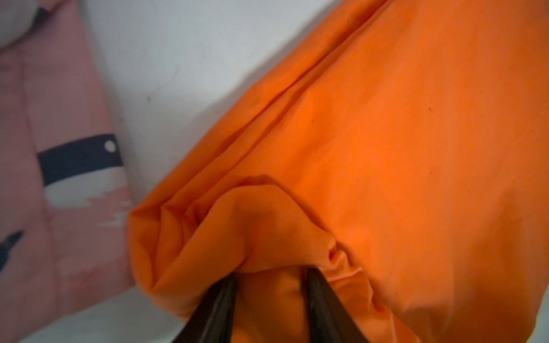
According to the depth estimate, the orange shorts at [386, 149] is 11.4 centimetres from the camera.
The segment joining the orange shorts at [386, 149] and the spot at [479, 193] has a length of 10.2 centimetres.
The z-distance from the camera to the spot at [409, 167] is 12.1 centimetres.
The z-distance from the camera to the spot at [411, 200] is 12.4 centimetres.
